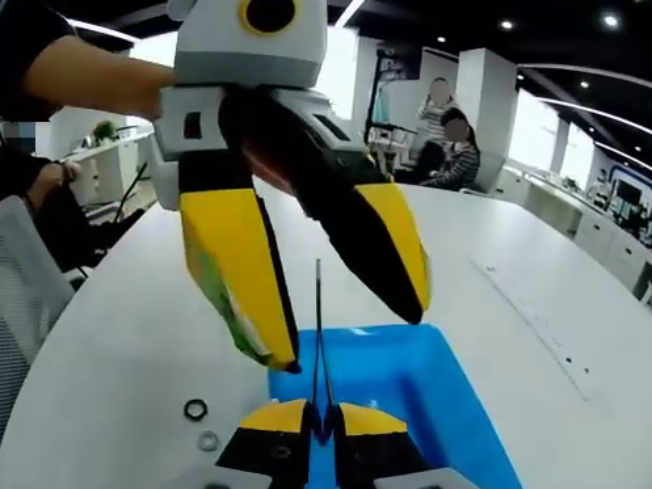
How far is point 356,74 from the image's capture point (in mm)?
3789

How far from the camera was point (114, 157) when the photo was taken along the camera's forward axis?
2369mm

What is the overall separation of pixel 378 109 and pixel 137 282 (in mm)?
1855

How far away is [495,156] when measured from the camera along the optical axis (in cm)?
190.1

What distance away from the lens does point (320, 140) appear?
108mm

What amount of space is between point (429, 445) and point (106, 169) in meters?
3.593

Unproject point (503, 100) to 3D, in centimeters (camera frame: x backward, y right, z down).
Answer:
(-315.9, 264.3, -229.2)

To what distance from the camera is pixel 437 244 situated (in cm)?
44.5

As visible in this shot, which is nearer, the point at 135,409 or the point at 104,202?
the point at 135,409

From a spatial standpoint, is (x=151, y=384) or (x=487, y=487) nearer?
(x=487, y=487)

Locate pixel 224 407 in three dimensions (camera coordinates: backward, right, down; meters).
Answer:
(-0.162, -0.073, 0.113)

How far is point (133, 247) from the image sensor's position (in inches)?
13.58

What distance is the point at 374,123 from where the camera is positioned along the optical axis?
1744 millimetres

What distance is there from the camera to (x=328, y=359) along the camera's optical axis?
179mm

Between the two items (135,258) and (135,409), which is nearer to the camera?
(135,409)

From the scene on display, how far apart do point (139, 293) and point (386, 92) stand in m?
1.928

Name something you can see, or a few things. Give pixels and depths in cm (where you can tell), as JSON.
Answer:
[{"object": "thin dark tweezers", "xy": [318, 327]}, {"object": "container", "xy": [429, 405], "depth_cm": 16.7}]

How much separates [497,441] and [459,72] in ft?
16.175
